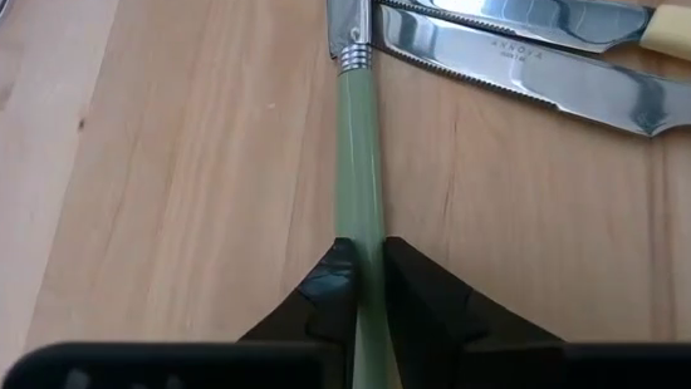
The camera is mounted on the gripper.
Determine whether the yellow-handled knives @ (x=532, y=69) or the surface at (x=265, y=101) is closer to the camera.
The yellow-handled knives @ (x=532, y=69).
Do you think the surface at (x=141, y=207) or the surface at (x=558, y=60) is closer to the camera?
The surface at (x=558, y=60).
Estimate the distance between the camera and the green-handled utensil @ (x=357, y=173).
9.7 centimetres.
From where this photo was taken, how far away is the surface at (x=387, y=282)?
9.5 centimetres.
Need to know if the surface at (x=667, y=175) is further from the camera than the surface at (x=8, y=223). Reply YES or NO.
NO.
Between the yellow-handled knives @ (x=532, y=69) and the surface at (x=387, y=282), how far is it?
5.8 centimetres.
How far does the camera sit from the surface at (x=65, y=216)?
12.5 centimetres.
